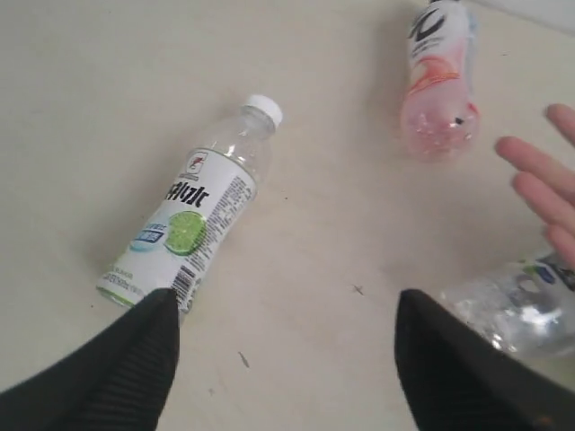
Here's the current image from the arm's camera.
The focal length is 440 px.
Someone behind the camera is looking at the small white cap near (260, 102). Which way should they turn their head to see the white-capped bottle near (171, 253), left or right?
left
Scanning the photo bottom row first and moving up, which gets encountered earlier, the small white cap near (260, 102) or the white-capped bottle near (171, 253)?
the white-capped bottle
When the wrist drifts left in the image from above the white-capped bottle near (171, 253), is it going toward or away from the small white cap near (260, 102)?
away from
